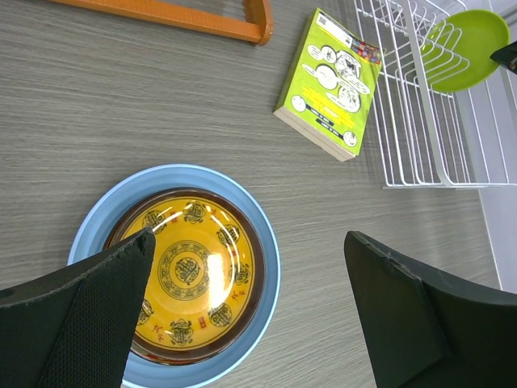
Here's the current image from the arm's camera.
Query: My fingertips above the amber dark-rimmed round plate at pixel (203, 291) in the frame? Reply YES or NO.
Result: YES
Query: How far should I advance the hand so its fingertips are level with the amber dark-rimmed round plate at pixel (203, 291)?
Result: 1.6 in
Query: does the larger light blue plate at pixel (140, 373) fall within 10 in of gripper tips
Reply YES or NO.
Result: YES
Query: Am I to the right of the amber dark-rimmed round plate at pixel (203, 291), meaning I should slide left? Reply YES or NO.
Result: YES
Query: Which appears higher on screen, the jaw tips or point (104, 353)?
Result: the jaw tips
